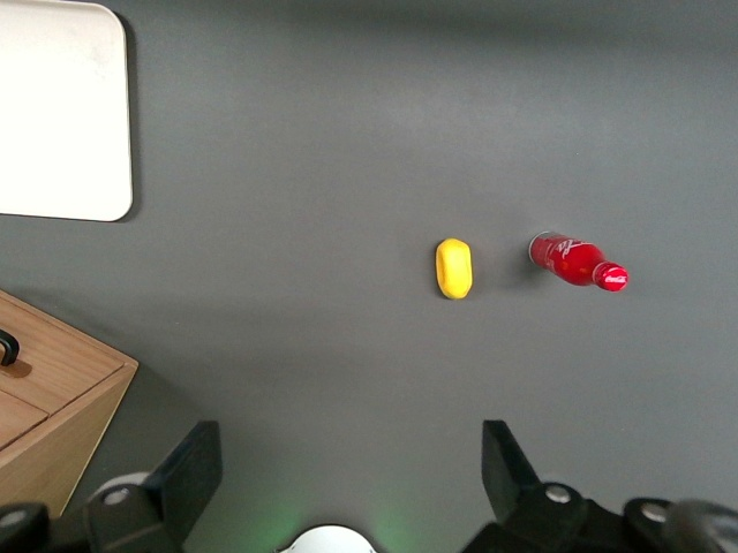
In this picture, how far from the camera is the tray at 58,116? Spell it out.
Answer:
fifty-seven centimetres
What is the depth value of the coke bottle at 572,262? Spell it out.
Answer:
forty-nine centimetres
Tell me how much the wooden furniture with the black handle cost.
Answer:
I can't tell from the photo what the wooden furniture cost.
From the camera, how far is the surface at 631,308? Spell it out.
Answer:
sixty-four centimetres
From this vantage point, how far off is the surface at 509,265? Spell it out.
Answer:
sixty-two centimetres
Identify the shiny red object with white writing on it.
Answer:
It is a small red bottle, apparently a Coke bottle.
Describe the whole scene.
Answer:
A grey surface holds a small yellow object and a red bottle, with a flat white tray-like object at the top left and part of a wooden piece with a black handle at the left. Dark gripper parts reach in along the bottom edge, with a rounded white shape between them.
